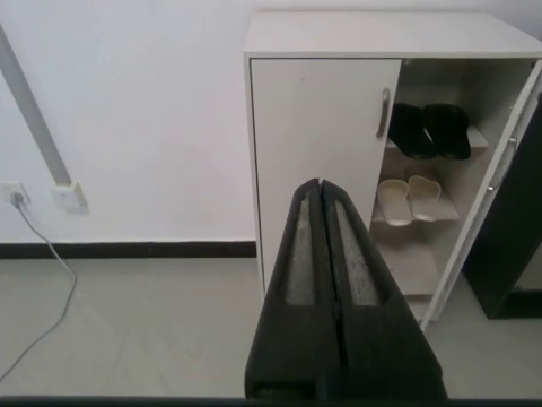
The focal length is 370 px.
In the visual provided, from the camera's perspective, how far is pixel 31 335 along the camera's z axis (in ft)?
4.022

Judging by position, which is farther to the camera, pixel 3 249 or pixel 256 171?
pixel 3 249

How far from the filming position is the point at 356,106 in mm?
718

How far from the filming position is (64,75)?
101.6cm

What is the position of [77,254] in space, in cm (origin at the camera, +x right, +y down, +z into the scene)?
(-73.5, 19.6, 144.2)

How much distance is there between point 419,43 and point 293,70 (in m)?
0.245

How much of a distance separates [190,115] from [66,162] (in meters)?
0.439

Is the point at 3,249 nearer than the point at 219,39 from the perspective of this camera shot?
No

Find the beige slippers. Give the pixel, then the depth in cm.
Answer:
(413,200), 105.3 cm

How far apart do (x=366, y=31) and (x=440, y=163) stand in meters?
0.567

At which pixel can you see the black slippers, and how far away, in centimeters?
(434, 129), 89.6 centimeters

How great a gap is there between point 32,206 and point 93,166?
0.304 meters

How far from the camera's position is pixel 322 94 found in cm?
69.8

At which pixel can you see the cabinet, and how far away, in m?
(404,33), 0.737 m

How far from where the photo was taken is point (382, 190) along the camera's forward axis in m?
1.059

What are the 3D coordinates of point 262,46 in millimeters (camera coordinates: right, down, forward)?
(-15, -275, 656)

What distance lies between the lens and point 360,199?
0.863 meters

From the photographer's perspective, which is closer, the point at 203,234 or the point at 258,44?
the point at 258,44

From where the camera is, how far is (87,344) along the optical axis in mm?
1194

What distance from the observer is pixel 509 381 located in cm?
106.3
